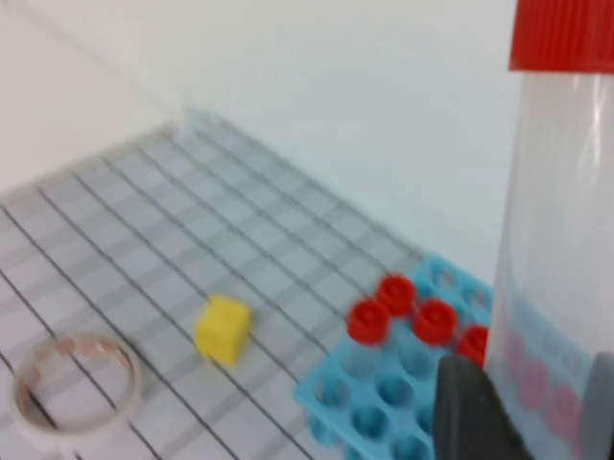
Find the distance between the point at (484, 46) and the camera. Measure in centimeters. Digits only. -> 47.0
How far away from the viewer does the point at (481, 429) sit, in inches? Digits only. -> 3.3
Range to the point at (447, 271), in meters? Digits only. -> 0.520
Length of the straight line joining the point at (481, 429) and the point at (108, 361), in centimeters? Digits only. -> 43.0
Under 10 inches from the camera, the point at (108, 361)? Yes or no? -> No
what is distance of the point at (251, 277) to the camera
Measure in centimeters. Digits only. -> 56.7
